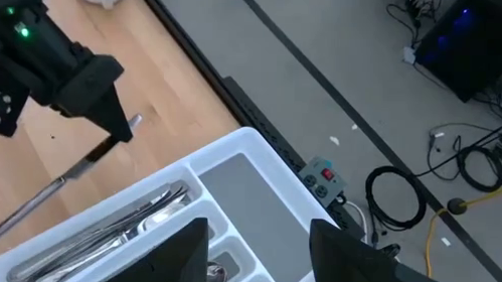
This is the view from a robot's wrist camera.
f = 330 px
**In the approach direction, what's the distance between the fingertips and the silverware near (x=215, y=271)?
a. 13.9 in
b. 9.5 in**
b

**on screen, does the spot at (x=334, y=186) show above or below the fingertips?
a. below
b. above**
b

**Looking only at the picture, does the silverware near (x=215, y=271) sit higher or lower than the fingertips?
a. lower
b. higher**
a

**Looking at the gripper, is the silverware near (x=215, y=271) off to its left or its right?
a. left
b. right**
a

